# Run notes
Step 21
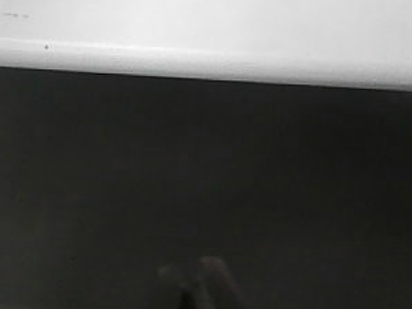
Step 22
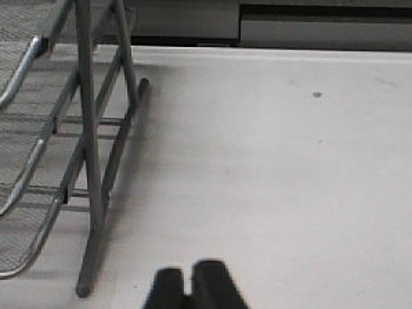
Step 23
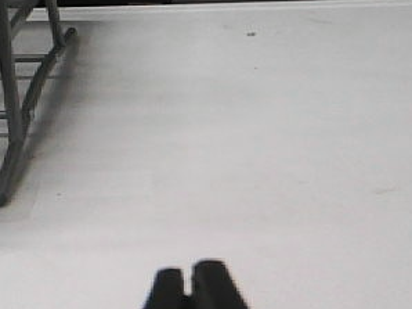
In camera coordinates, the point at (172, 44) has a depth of 64.1 cm.
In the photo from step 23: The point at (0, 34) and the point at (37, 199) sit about 11.1 cm from each other.
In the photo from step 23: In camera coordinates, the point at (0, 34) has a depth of 44.1 cm.
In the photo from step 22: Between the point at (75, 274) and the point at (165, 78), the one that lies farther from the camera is the point at (165, 78).
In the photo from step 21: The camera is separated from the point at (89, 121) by 117.9 cm.
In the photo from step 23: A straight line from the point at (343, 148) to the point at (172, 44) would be 22.7 cm long.
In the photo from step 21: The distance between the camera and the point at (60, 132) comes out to 117.3 cm.
